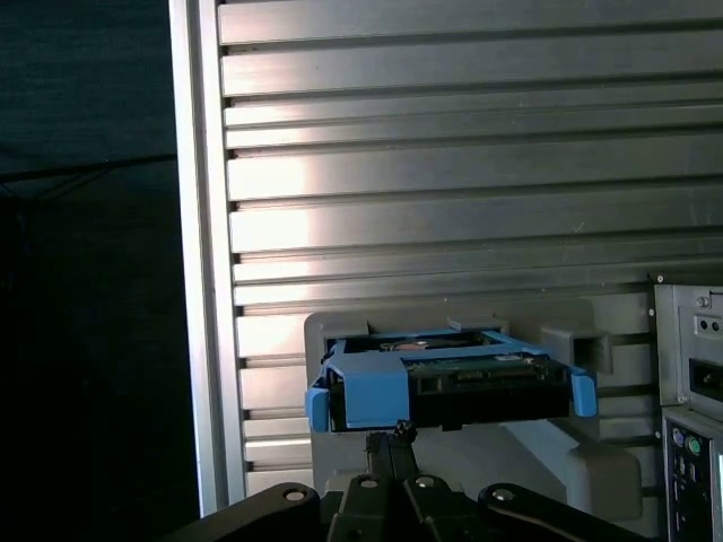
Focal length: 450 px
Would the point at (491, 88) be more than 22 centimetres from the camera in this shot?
yes
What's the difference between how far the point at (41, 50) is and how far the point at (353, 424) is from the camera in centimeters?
97.0
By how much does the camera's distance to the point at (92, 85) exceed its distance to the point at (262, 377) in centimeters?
80.8
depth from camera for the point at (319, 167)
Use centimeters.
33.8
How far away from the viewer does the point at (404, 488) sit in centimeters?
11.4
